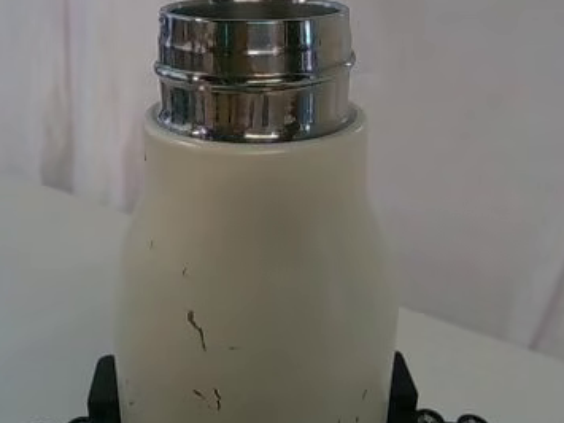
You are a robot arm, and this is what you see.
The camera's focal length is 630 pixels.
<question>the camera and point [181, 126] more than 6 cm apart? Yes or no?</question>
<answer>yes</answer>
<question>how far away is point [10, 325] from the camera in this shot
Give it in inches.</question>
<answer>roughly 16.8 in</answer>
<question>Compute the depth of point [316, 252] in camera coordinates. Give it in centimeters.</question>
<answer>roughly 12.8 cm</answer>
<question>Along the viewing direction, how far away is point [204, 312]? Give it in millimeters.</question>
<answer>roughly 130 mm</answer>
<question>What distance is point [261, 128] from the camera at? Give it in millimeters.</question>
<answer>roughly 119 mm</answer>
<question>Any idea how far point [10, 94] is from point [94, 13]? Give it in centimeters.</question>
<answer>roughly 18.2 cm</answer>
